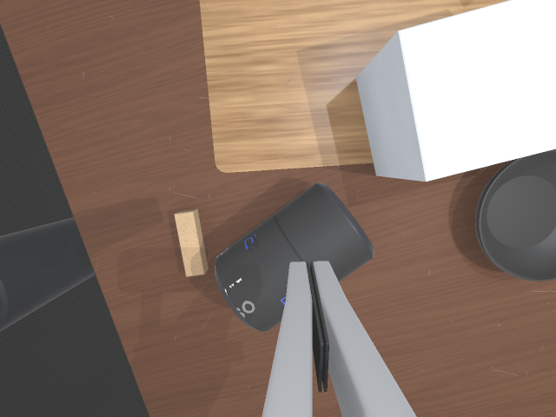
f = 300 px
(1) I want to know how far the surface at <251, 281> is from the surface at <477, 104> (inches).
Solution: 7.0 inches.
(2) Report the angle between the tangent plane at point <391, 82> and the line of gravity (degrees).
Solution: 0 deg.
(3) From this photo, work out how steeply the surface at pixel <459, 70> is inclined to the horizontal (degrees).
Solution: 0 deg.
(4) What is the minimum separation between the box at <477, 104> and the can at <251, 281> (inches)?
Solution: 1.8 inches.
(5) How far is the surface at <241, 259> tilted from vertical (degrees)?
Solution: 42 deg.
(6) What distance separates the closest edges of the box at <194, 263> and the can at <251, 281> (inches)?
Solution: 0.8 inches.
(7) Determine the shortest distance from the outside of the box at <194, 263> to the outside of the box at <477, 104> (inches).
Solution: 6.5 inches.
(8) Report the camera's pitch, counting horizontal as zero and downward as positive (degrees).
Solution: 82 deg.
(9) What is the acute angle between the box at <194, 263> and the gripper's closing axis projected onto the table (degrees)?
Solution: 84 deg.
